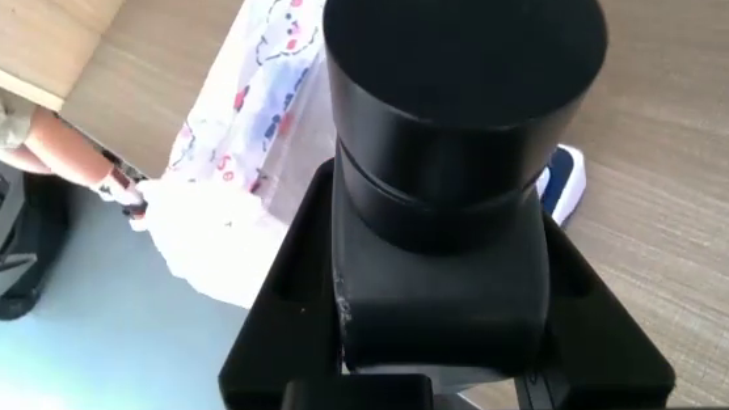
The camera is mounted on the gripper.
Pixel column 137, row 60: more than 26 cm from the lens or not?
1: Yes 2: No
1: Yes
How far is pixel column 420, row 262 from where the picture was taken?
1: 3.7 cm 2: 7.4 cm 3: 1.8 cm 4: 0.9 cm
2: 7.4 cm
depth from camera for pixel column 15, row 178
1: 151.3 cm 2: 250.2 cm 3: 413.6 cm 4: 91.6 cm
1: 151.3 cm
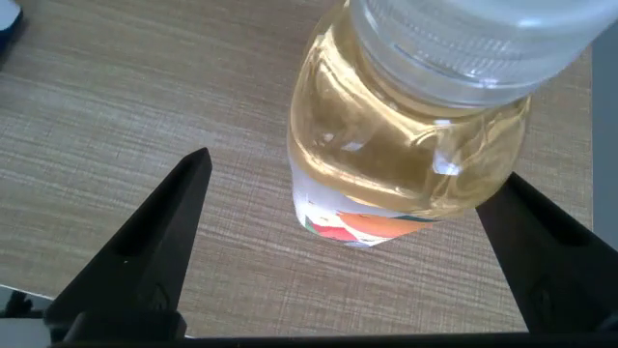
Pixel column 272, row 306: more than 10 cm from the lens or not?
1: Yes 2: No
1: Yes
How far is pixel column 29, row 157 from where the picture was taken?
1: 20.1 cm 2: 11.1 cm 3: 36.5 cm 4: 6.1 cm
1: 20.1 cm
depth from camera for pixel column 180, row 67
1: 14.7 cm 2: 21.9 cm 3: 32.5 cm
2: 21.9 cm
